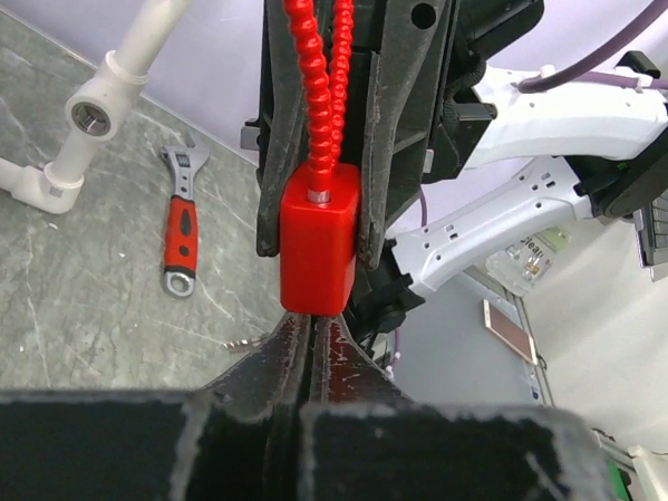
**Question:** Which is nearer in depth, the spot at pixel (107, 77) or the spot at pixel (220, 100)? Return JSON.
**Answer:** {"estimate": "spot at pixel (107, 77)"}

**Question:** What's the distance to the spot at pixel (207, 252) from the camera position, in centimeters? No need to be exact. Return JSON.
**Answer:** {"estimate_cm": 57}

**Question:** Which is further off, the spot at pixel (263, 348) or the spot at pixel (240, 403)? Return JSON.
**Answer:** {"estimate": "spot at pixel (263, 348)"}

